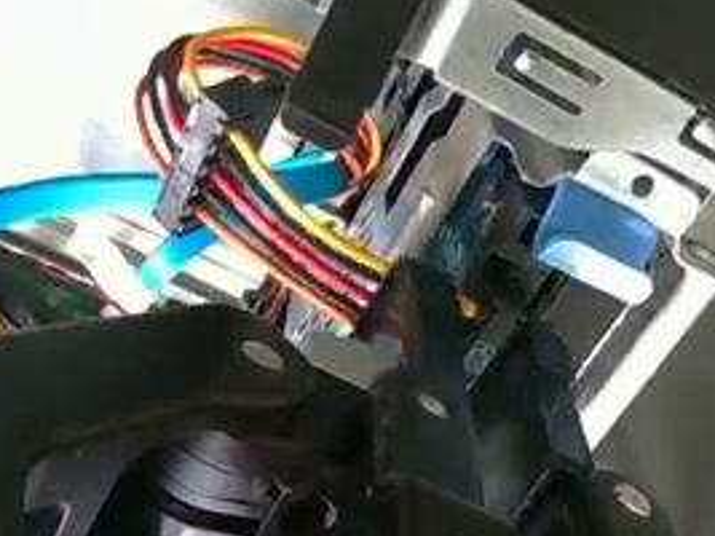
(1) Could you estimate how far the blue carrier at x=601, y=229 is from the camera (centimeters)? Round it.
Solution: 15 centimeters
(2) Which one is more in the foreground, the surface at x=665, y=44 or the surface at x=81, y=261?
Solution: The surface at x=665, y=44
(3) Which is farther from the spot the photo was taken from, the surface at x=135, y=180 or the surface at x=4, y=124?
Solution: The surface at x=4, y=124
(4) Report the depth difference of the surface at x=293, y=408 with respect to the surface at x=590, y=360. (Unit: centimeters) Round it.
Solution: -5 centimeters
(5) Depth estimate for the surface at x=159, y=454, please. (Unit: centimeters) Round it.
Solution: 10 centimeters
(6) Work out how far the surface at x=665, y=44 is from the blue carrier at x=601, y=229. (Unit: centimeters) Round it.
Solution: 3 centimeters
